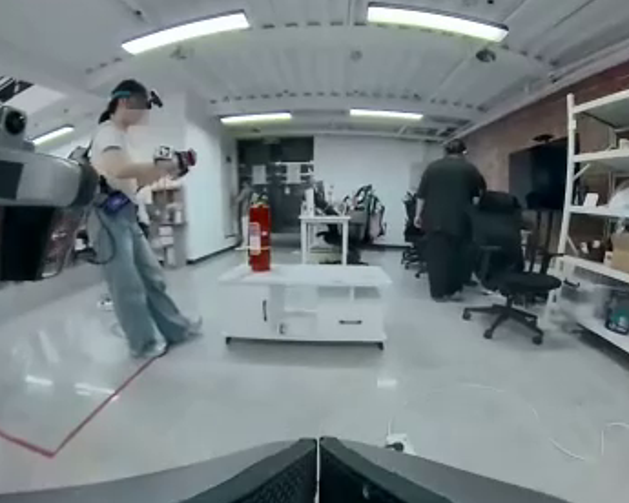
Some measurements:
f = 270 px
Relative to the camera, is the surface at (x=310, y=219) nearer than the surface at (x=473, y=88)? (yes/no)
=> Yes
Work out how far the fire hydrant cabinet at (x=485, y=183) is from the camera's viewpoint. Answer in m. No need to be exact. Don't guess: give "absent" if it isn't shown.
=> absent
Is there a white cabinet in view? (yes/no)
=> Yes
